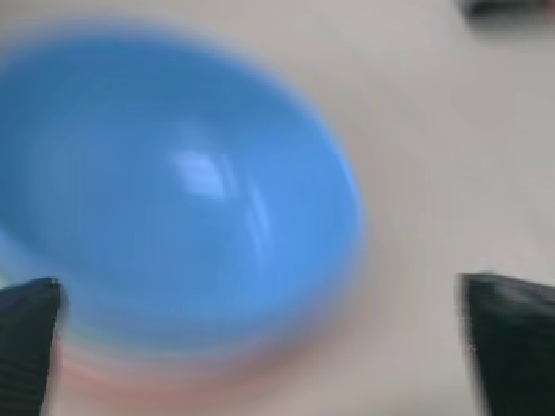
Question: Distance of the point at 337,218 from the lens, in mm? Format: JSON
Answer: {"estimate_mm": 255}

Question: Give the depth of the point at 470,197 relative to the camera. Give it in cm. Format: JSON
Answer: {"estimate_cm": 38.7}

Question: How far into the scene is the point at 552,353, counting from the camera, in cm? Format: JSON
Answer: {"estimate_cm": 7.6}

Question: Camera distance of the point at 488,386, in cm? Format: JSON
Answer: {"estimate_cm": 9.2}

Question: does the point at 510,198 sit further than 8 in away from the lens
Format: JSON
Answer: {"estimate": true}

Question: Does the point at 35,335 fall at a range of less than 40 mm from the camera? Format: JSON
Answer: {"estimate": false}

